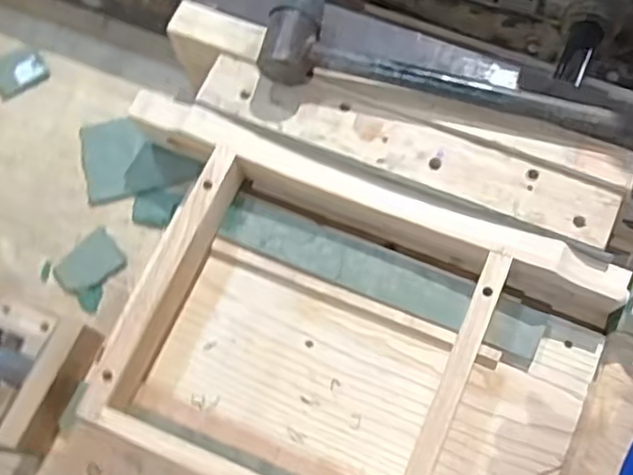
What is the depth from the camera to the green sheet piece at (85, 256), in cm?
64.7
